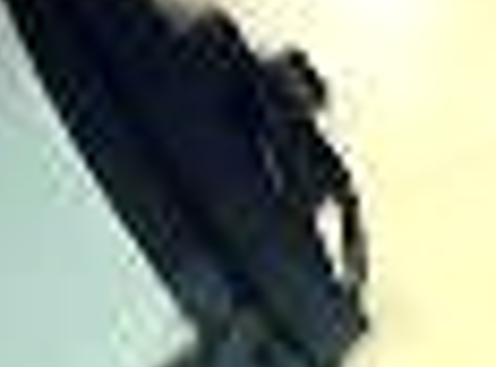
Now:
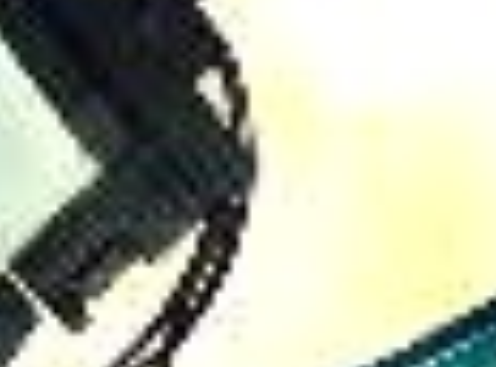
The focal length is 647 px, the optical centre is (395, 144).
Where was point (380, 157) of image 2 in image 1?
out of view
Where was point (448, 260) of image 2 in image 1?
out of view
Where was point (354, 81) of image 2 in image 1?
out of view
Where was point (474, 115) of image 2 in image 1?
out of view
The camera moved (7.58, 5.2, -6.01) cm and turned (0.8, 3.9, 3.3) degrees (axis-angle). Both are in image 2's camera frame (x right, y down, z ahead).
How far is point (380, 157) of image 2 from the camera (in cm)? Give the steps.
Match in image 1: out of view, so can't triangulate
Depth ≈ 19.9 cm
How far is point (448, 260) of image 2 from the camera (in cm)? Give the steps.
Match in image 1: out of view, so can't triangulate
Depth ≈ 22.6 cm
